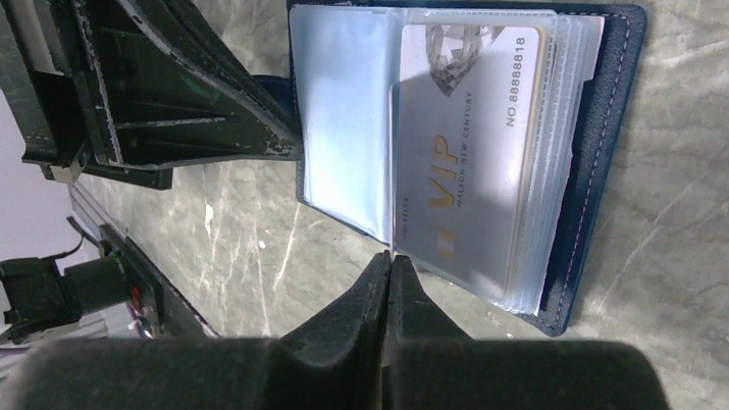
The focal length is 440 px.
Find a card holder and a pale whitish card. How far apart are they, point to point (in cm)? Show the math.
Card holder: pixel (609, 88), depth ≈ 12.5 cm
Pale whitish card: pixel (471, 65), depth ≈ 14.3 cm
Gap across the image ≈ 3.9 cm
Depth gap = 14.3 - 12.5 = 1.8 cm
Distance = √(gap across the image² + depth gap²) = √(3.9² + 1.8²) = 4.3 cm
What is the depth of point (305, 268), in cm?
26.8
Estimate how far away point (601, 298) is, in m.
0.14
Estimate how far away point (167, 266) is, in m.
0.47
